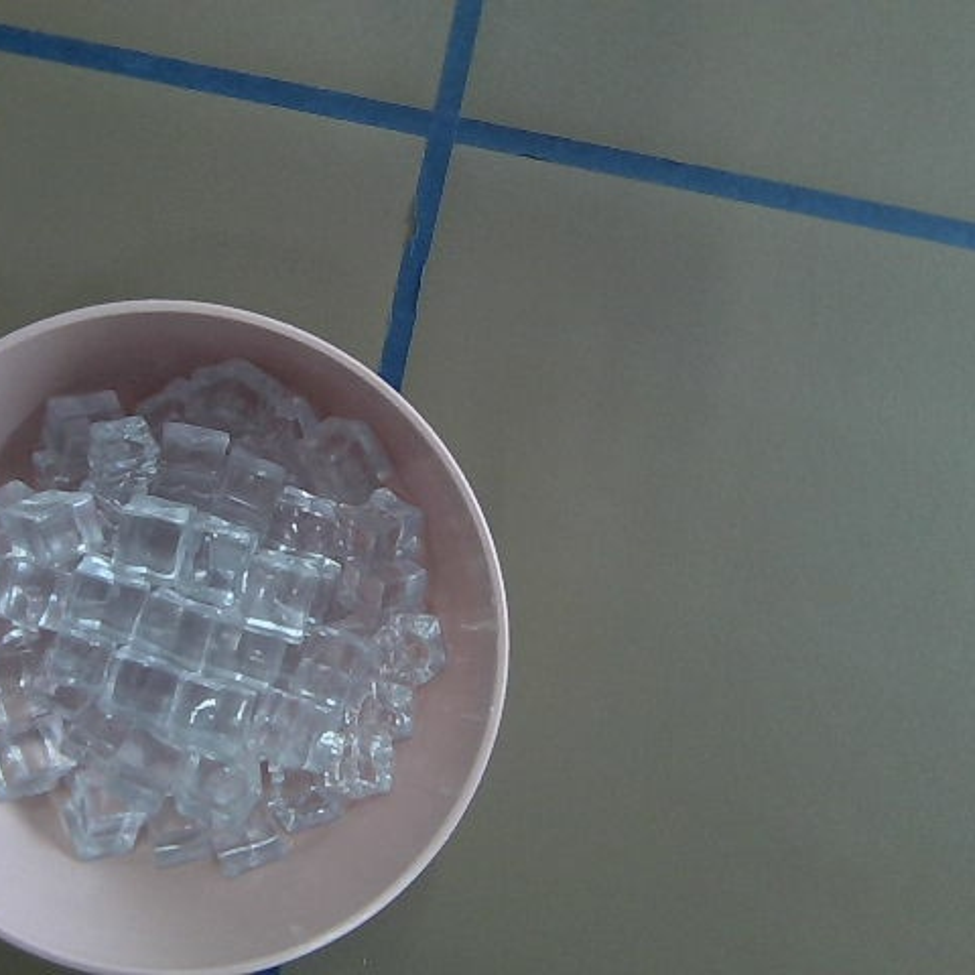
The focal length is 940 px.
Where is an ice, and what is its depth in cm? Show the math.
Position in the image: (23, 762)
Endpoints: (12, 727), (34, 792)
Size in pixels = sqrt((34 - 12)^2 + (792 - 727)^2) = 69 px
Physical size: about 2.4 cm
Distance from the camera = focal length * physical size / size in pixels = 940 * 2.4 / 69 = 32.7 cm
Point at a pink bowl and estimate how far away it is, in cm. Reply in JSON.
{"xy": [108, 915], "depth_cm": 30.6}
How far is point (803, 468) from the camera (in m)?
0.37
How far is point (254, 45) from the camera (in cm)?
36.3
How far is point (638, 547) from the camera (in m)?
0.37
